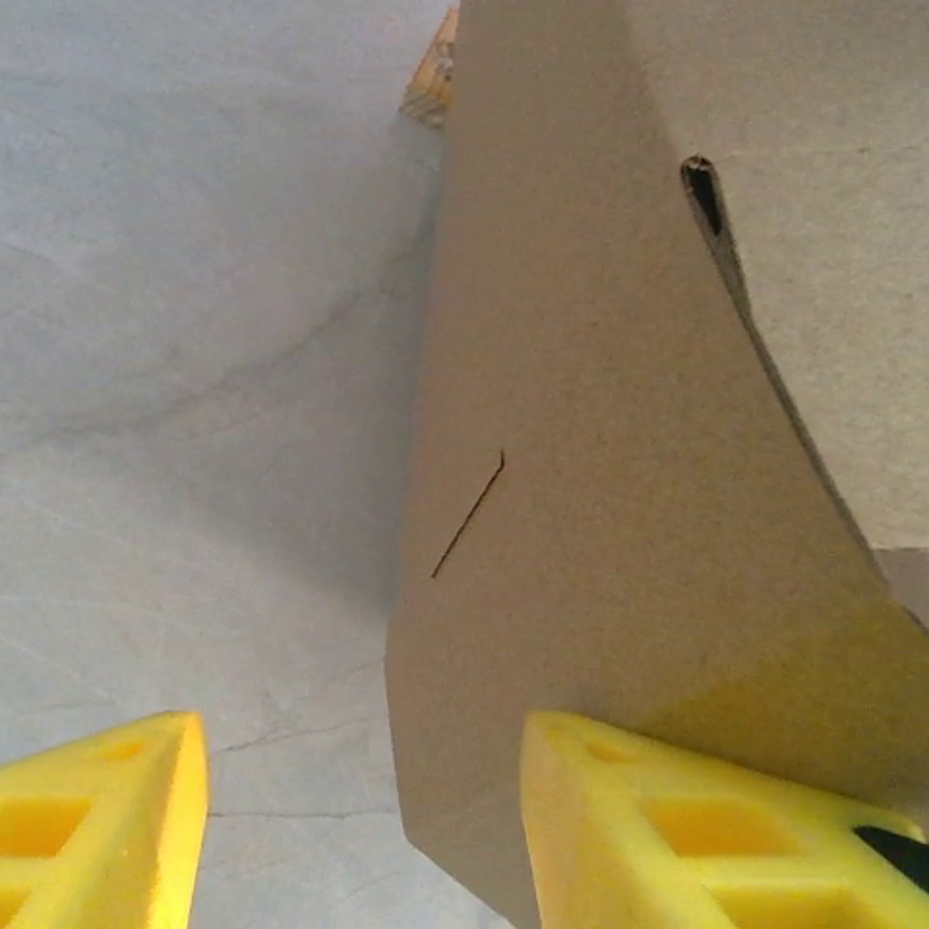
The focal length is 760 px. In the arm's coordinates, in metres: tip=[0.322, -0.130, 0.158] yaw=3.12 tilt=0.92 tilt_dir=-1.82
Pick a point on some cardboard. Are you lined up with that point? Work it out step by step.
Cardboard: pixel (610, 446)
Going straight down, the gripper lands at: (231, 791)
Gap right in the picture ≈ 0.027 m
Gap up in the picture ≈ 0.036 m
Picture right, in the arm's axes = (cos(yaw), sin(yaw)) = (cos(3.12), sin(3.12)) = (-1.000, 0.022)
Picture up, in the arm's axes = (-sin(yaw), cos(yaw)) = (-0.022, -1.000)
Move = gap right · picture right + gap up · picture up = 0.027 · (-1.000, 0.022) + 0.036 · (-0.022, -1.000) = (-0.028, -0.035) m
New position = tip + move = (0.322, -0.130) + (-0.028, -0.035) = (0.294, -0.165) m
Length of the move = √((-0.028)² + (-0.035)²) = 0.045 m
Lined up (within 0.02 m)? 0.045 ≥ 0.02, so no
